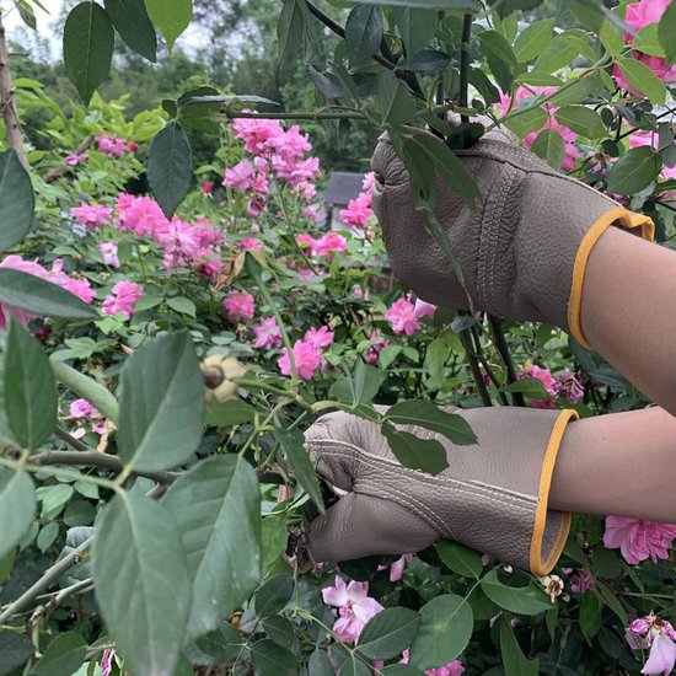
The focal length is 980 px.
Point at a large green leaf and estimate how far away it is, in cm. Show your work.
Position in the image: (218, 536)
Endpoints: (214, 628), (219, 455)
Span in the image = √((219 − 214)² + (628 − 455)²) = 173 px
True span ≈ 6.9 cm
Depth = focal length × true span ÷ span in the image = 980 × 6.9 ÷ 173 = 39.1 cm
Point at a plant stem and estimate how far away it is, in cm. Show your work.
Position in the image: (465, 64)
Endpoints: (462, 121), (466, 14)
Span in the image = √((466 − 462)² + (121 − 14)²) = 107 px
True span ≈ 6.4 cm
Depth = focal length × true span ÷ span in the image = 980 × 6.4 ÷ 107 = 58.6 cm
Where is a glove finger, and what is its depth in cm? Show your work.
Position in the image: (366, 530)
Endpoints: (307, 532), (432, 527)
Span in the image = √((432 − 307)² + (532 − 527)²) = 125 px
True span ≈ 8.3 cm
Depth = focal length × true span ÷ span in the image = 980 × 8.3 ÷ 125 = 65.1 cm
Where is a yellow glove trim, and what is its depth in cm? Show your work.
Position in the image: (585, 252)
Endpoints: (568, 325), (627, 209)
Span in the image = √((627 − 568)² + (325 − 209)²) = 130 px
True span ≈ 8.0 cm
Depth = focal length × true span ÷ span in the image = 980 × 8.0 ÷ 130 = 60.3 cm
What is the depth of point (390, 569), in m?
0.739
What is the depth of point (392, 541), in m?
0.658
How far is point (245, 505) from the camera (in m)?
0.396
